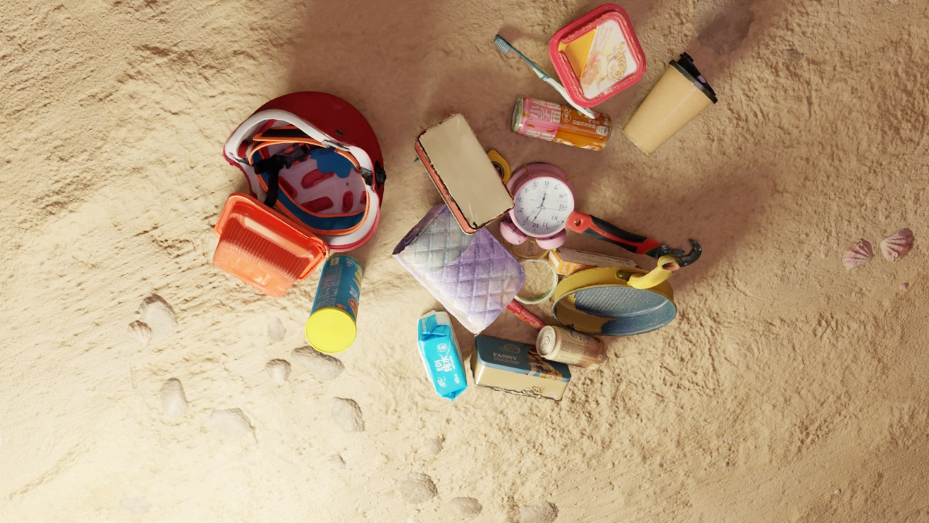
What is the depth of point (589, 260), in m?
1.093
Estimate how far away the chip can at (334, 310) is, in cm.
101.7
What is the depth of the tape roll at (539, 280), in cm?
114.0
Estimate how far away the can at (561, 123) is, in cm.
102.0
